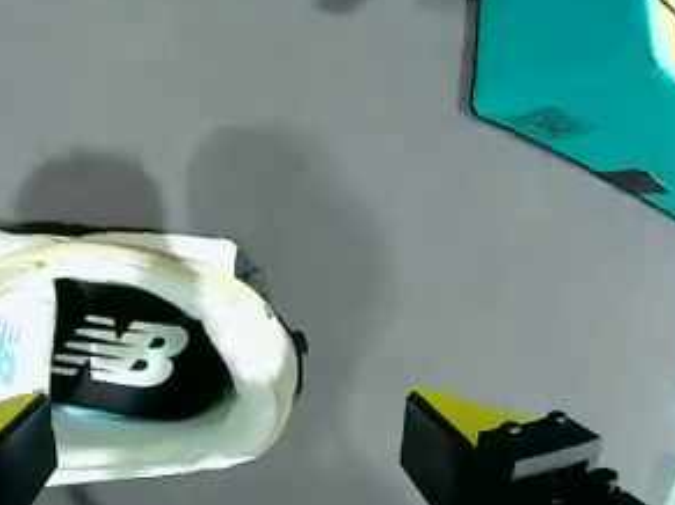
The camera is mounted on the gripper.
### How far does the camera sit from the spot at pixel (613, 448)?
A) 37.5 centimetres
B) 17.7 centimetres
A

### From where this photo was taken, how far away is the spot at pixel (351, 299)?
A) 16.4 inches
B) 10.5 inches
B

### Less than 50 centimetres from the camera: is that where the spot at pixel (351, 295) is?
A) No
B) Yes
B

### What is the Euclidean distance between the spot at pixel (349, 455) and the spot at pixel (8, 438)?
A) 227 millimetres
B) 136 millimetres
A

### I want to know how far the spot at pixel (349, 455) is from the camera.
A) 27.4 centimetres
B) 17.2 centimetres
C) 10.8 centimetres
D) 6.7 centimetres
A

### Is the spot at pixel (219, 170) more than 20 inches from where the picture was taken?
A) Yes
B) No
B

